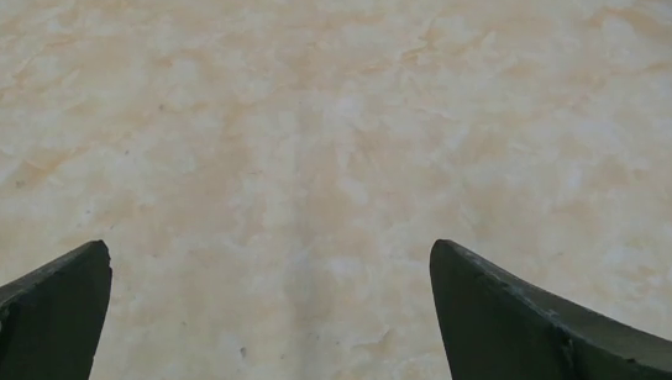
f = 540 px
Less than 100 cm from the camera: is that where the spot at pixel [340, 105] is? yes
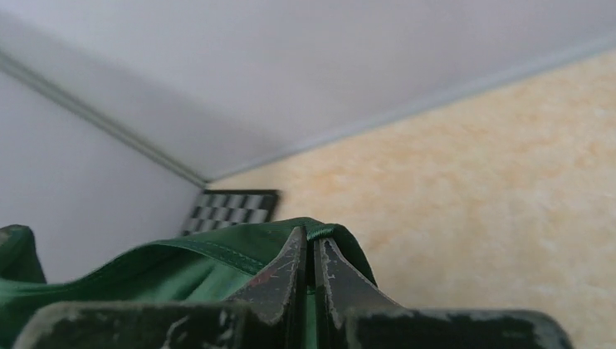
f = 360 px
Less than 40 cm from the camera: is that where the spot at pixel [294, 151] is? no
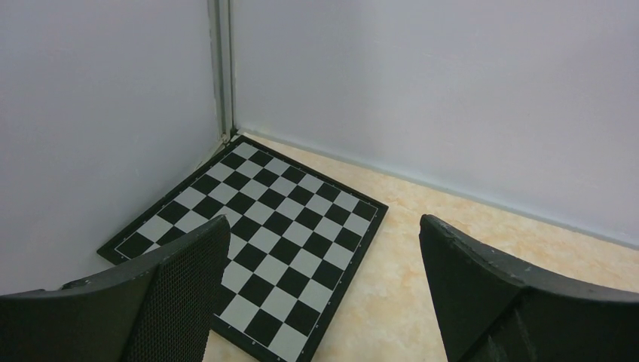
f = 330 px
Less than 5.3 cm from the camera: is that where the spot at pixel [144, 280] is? no
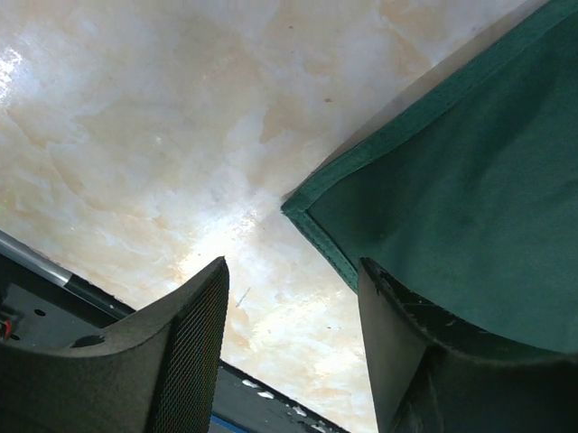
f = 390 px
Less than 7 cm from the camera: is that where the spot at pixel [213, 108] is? no
